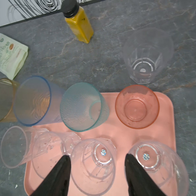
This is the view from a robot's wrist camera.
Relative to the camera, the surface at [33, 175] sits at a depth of 12.6in.
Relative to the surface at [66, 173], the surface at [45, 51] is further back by 12.3in.
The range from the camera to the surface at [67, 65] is 14.0in.
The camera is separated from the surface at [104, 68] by 12.3in.
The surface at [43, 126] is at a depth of 13.4in.
